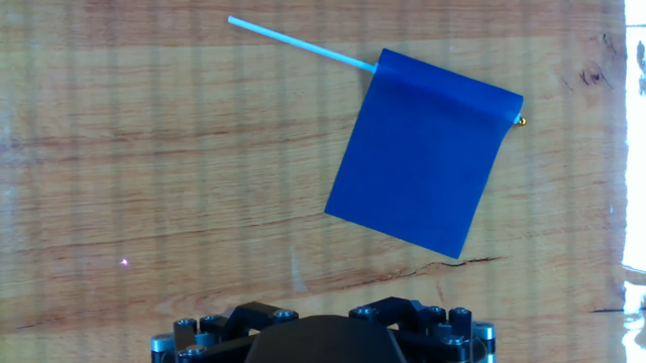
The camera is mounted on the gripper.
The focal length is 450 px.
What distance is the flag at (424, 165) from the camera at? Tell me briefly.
447 mm from the camera.
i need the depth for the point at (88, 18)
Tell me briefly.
440 mm from the camera.
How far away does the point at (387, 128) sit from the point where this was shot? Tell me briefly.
Estimated at 446 mm.
